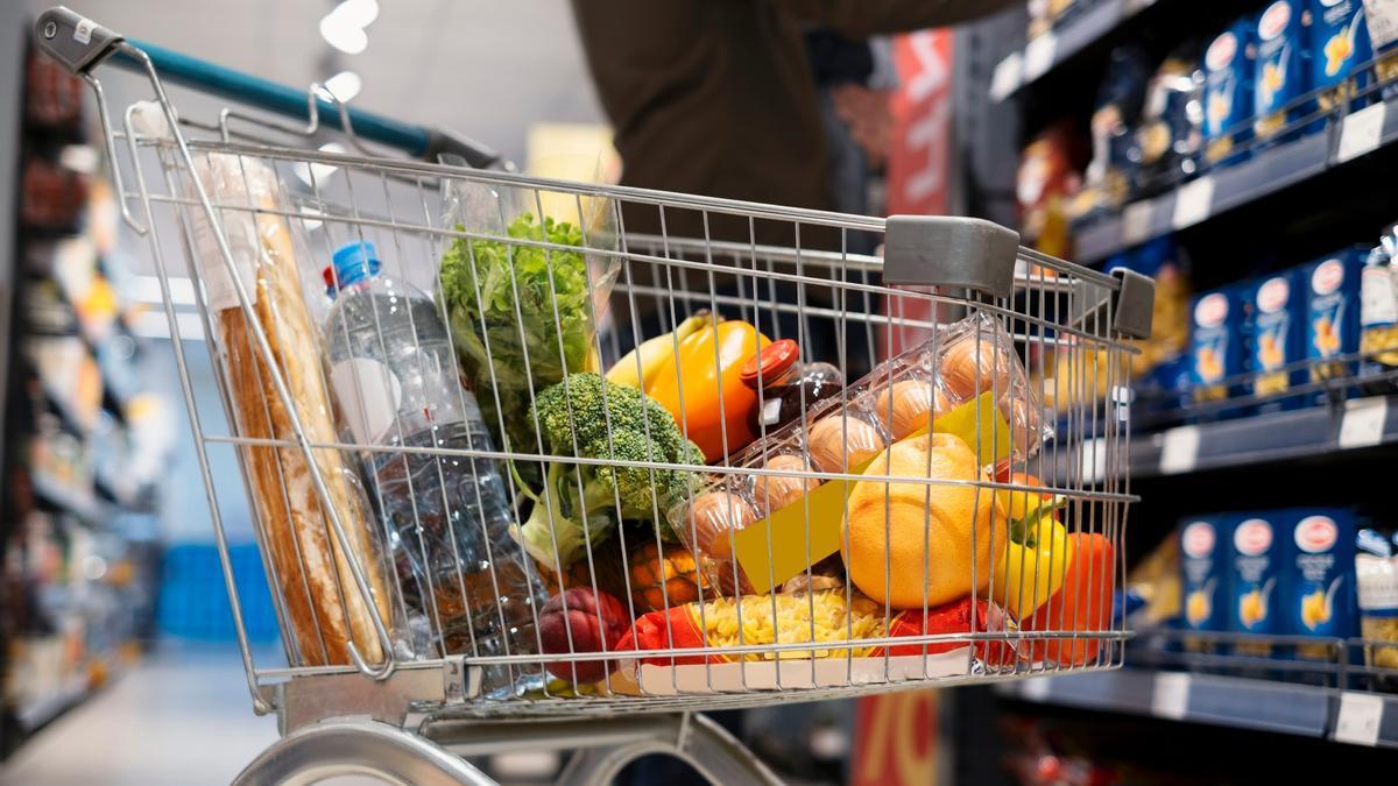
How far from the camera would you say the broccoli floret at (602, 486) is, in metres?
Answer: 1.22m
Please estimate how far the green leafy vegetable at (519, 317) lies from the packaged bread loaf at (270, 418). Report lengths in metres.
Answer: 0.19m
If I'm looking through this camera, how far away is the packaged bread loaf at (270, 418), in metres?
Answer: 1.23m
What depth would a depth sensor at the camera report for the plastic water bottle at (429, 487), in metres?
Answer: 1.26m
